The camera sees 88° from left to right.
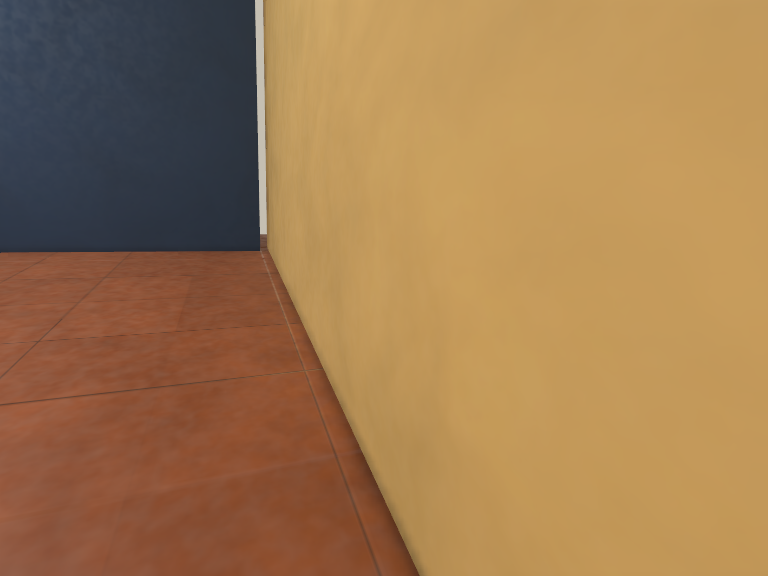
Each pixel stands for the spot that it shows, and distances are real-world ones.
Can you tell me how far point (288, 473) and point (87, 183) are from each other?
8.137 feet

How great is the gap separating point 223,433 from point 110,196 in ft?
7.326

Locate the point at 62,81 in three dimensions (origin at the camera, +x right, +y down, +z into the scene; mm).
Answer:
(-1813, -1164, 2241)

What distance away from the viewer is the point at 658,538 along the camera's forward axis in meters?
0.265

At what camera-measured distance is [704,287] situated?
0.233 metres

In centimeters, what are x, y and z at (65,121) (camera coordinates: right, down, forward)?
(-183.9, -96.1, 229.5)

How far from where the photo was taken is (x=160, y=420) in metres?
0.957

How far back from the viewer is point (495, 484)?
0.433 meters

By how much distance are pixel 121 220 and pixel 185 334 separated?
1.573 meters

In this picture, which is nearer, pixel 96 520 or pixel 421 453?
pixel 421 453

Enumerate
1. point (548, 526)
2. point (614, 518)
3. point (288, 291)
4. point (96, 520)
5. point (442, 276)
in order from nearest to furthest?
point (614, 518) → point (548, 526) → point (442, 276) → point (96, 520) → point (288, 291)

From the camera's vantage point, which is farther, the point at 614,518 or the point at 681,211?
the point at 614,518

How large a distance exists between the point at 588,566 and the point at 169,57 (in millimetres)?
2987

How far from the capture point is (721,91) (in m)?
0.222

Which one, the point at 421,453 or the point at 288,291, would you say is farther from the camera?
the point at 288,291

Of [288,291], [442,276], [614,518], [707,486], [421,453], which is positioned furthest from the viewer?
[288,291]

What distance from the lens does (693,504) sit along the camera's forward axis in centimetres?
24.4

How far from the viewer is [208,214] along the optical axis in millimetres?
2698

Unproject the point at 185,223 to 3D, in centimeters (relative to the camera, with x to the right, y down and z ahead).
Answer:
(-133.0, -43.2, 266.5)

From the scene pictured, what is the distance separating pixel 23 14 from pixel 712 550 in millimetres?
3246

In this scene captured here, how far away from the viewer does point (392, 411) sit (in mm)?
712

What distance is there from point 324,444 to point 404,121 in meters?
0.705

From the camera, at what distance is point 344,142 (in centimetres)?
93.4
